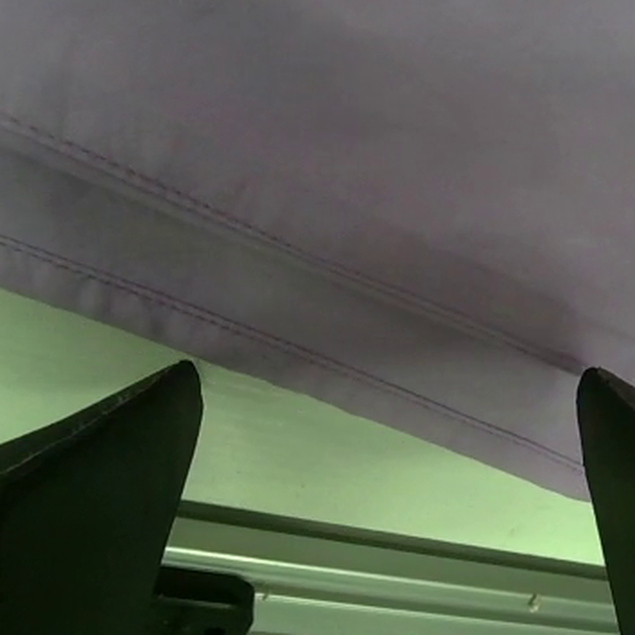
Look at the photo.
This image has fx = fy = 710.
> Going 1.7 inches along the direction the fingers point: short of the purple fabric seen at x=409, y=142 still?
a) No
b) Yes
a
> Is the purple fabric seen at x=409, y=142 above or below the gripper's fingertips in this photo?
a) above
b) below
a
